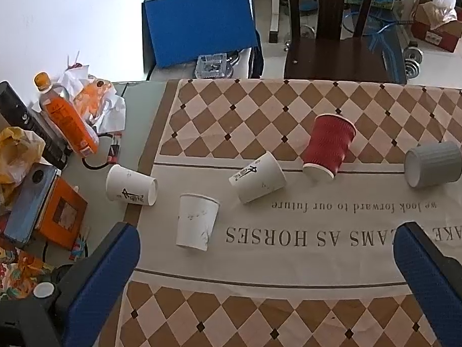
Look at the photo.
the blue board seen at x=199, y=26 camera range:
121.1 cm
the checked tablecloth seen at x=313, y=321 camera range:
43.9 cm
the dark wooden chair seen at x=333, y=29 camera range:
137.0 cm
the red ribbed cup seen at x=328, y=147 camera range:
56.6 cm
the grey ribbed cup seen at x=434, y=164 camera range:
52.2 cm
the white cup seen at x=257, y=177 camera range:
54.2 cm
